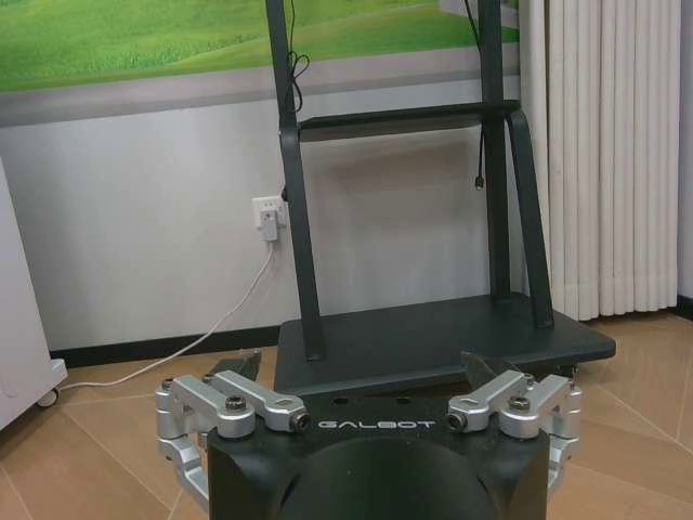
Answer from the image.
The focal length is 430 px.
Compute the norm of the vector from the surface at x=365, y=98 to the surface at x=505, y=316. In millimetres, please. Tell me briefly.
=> 688 millimeters or so.
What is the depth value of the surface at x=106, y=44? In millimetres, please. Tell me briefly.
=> Depth: 1096 millimeters.
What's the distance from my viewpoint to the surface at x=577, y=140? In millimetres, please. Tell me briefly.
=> The surface at x=577, y=140 sits about 1066 millimeters away.
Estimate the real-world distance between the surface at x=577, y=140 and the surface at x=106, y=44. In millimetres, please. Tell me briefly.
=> Best guess: 1236 millimeters.
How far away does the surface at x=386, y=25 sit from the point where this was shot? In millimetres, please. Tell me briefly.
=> 1129 millimeters.
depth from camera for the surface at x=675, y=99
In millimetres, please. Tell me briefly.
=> Around 1060 millimeters.
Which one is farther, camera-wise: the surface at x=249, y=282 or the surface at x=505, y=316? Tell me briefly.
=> My answer is the surface at x=249, y=282.
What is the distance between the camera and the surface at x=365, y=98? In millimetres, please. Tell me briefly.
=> 1162 millimeters or so.
